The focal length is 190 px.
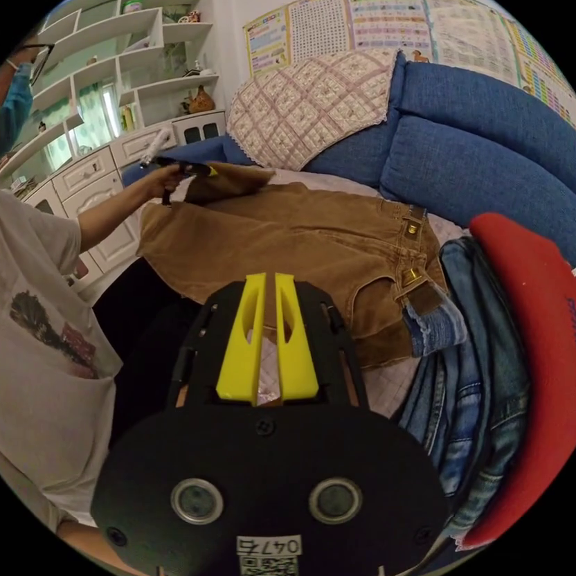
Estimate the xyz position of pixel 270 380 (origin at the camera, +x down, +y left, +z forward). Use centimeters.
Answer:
(22.5, 4.2, 44.4)

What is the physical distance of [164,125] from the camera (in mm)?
1629

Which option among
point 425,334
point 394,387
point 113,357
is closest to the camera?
point 425,334

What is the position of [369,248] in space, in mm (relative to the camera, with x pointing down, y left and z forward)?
(-143, -300, 670)

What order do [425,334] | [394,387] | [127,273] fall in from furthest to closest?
[127,273] → [394,387] → [425,334]

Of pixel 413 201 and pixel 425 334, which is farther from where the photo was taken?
pixel 413 201

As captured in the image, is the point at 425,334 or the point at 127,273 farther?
the point at 127,273

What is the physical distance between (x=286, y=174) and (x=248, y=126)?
0.790 meters

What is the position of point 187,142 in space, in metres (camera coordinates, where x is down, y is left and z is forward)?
(-1.995, 1.373, 2.009)

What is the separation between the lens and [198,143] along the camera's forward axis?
1.751 meters

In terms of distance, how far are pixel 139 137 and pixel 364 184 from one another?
8.664 ft

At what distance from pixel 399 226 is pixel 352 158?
0.633 m

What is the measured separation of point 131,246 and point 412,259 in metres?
3.240

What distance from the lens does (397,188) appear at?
936mm

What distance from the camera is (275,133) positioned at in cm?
128.2

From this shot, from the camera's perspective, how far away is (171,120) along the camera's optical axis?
166.6 cm

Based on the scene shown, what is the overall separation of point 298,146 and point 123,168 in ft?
7.241

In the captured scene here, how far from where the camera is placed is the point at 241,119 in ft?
4.849

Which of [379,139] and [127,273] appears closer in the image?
[127,273]

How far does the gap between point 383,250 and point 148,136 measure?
113.42 inches

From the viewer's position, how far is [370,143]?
0.948 metres

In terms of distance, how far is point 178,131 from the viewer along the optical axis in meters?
1.823

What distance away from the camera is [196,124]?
1.925 m
